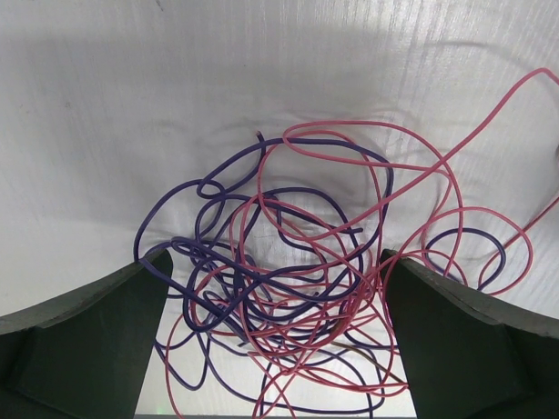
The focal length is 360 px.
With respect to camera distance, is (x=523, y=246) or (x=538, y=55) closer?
(x=538, y=55)

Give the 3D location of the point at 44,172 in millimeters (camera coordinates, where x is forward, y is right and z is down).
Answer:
(140, -96, -15)

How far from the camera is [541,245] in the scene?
0.542 ft

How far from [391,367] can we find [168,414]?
0.166 meters

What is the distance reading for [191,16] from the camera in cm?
11.0

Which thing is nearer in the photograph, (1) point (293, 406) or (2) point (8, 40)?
(2) point (8, 40)

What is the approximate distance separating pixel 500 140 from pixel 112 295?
145mm

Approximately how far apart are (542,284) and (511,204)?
0.060 metres

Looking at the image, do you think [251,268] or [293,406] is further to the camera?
[293,406]

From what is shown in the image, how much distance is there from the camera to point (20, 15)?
0.357 ft

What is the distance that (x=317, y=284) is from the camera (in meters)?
0.176

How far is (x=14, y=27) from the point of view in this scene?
0.362 feet

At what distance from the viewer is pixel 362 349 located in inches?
8.33

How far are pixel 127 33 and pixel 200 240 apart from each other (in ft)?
0.285

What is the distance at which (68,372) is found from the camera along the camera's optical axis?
2.98 inches

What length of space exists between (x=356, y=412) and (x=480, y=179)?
7.51 inches

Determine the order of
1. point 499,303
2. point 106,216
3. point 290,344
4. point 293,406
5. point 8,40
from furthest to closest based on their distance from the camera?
point 293,406 → point 290,344 → point 106,216 → point 8,40 → point 499,303

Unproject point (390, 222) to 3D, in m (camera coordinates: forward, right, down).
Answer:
(0.156, 0.048, 0.006)

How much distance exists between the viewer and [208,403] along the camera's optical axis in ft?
0.814

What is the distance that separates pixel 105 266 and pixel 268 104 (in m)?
0.113

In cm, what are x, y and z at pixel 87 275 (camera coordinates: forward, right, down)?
(17.3, -9.7, 3.3)

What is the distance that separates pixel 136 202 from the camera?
0.148m

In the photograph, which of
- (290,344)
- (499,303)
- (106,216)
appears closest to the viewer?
(499,303)
